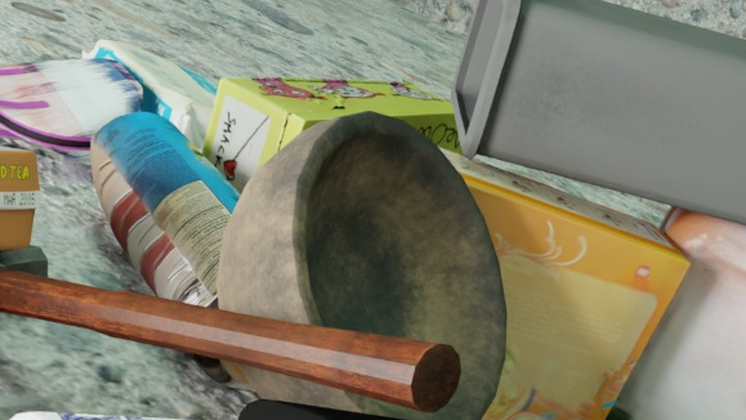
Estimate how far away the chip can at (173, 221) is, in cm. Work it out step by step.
Opposite edges: (91, 140), (217, 298)
True size across the view ≈ 11.9 cm
Apparent size = √((217 − 91)² + (298 − 140)²) = 202 px
Focal length ≈ 1180 px
Distance from the camera = focal length × true size / apparent size = 1180 × 11.9 / 202 = 69.5 cm
